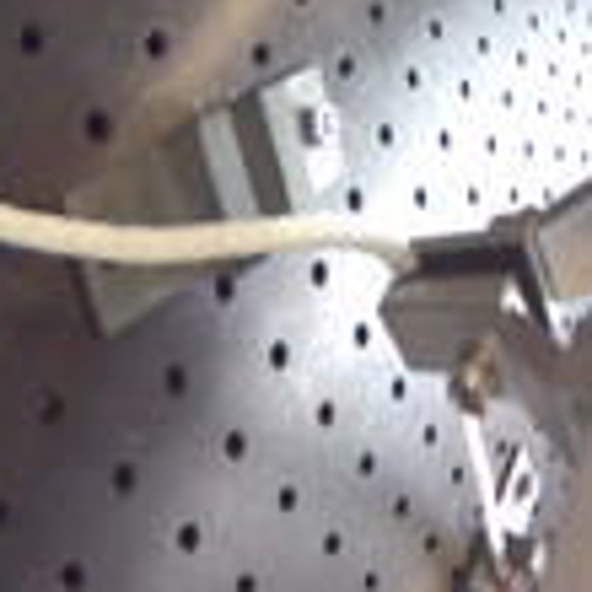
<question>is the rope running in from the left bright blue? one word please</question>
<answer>cream</answer>
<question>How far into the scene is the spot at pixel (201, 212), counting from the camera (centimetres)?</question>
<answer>Somewhere near 13.7 centimeters.</answer>
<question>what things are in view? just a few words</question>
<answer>rope, perforated metal surface, grey fixtures</answer>
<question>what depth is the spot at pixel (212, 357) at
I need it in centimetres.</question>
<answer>Roughly 15.7 centimeters.</answer>
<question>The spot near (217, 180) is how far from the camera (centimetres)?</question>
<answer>Roughly 12.7 centimeters.</answer>
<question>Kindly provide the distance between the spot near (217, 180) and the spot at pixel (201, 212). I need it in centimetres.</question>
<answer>The distance is about 1.2 centimeters.</answer>
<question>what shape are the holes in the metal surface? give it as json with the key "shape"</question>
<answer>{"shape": "round"}</answer>
